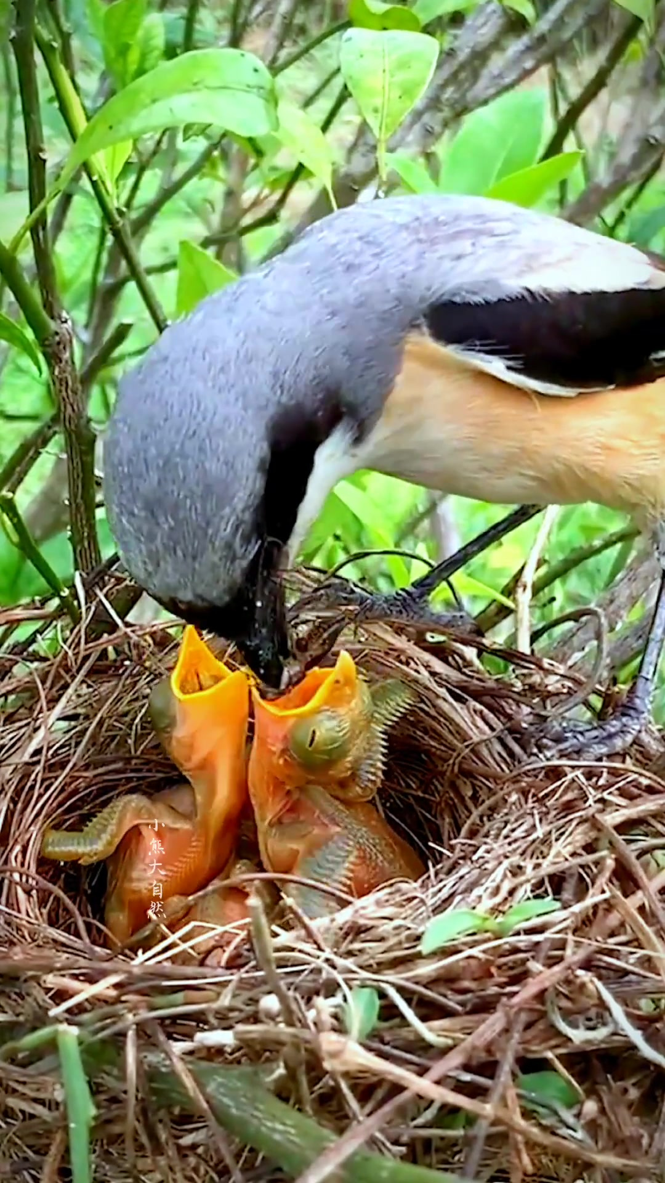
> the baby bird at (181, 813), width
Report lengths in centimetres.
2.6
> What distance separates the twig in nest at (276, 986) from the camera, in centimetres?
37.5
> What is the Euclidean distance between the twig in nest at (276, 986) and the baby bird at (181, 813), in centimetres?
17.0
